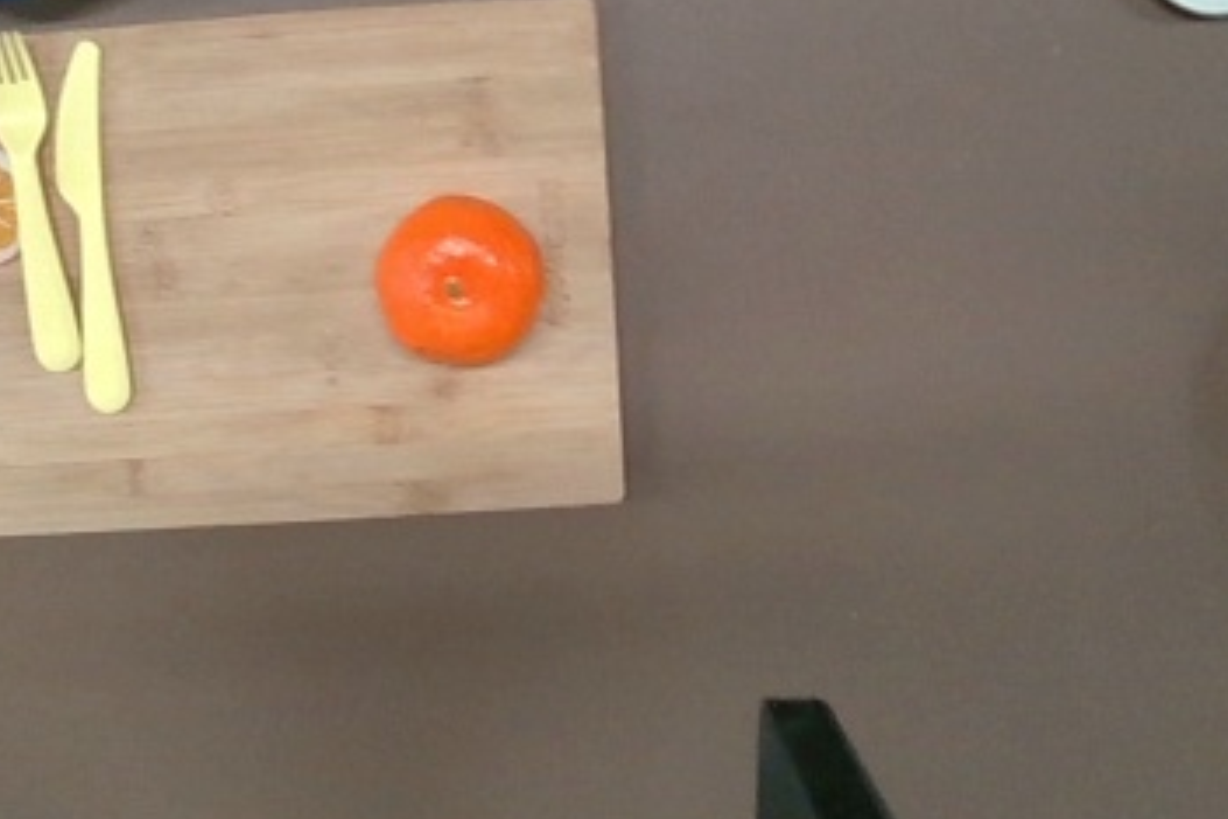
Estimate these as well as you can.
Please report the distance between the lens and the orange seen at 456,271. Use cm.

57.3 cm, roughly.

Give your best guess for how wide the orange seen at 456,271 is. Use cm.

Close to 7.2 cm.

